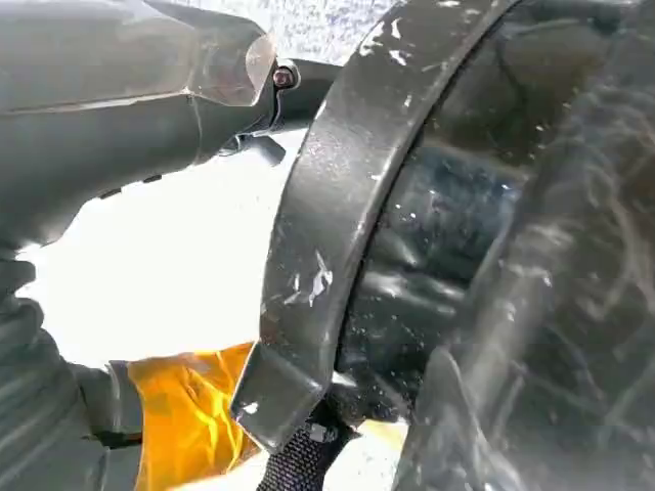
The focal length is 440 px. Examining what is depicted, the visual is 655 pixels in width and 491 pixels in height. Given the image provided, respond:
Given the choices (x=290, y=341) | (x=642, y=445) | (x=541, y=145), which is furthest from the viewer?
(x=290, y=341)

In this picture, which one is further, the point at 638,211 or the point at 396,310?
the point at 396,310

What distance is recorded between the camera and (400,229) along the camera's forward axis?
0.065 m

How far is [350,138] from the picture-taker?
0.067 meters

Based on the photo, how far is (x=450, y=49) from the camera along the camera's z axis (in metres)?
0.065

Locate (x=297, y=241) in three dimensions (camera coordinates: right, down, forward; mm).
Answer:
(-5, -1, 72)

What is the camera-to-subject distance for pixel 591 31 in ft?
0.197

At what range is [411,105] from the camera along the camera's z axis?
2.52 inches

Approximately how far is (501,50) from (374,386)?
0.056 metres

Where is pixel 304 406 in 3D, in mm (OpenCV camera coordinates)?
(-4, 29, 78)

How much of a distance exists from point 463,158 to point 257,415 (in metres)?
0.055

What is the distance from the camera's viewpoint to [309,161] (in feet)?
0.232

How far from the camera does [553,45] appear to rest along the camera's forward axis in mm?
61

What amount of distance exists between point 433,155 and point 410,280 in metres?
0.018

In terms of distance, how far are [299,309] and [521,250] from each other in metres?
0.041

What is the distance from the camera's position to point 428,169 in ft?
0.207

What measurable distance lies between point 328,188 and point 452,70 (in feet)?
0.083

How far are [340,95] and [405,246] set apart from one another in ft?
0.085

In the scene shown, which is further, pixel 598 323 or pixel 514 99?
pixel 514 99

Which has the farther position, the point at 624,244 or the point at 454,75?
the point at 454,75

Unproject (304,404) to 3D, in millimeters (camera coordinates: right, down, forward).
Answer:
(-4, 28, 78)

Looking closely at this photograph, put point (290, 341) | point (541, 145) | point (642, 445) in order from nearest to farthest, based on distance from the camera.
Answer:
1. point (642, 445)
2. point (541, 145)
3. point (290, 341)

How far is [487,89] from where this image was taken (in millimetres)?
63
